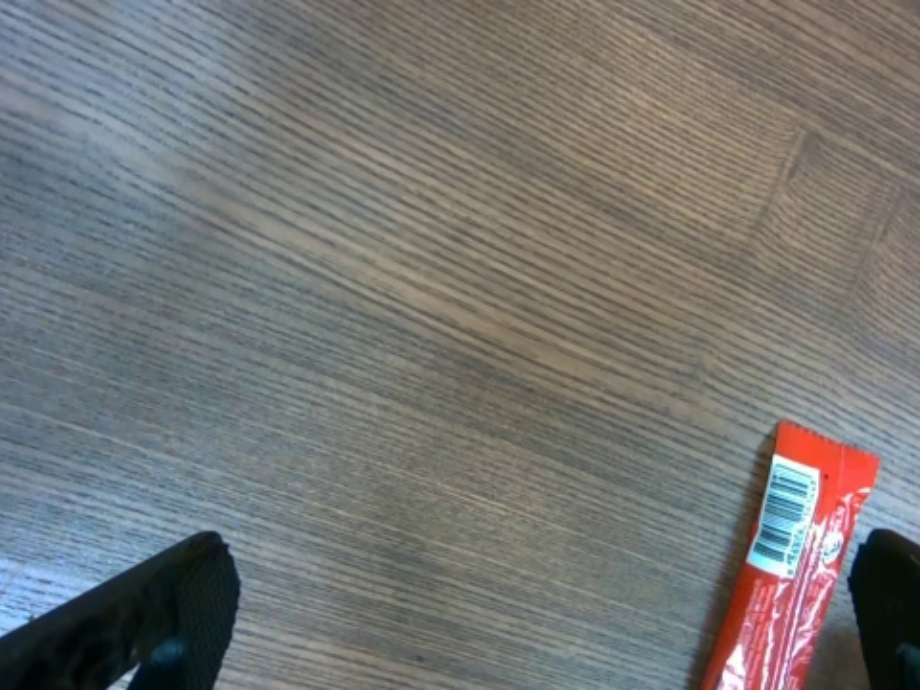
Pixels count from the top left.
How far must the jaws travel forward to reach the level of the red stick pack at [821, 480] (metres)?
The red stick pack at [821, 480]: 0.08 m.
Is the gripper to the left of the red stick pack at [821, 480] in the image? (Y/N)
Y
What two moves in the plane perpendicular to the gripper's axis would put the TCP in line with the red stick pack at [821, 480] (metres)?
You'd move 0.08 m right and 0.04 m down.
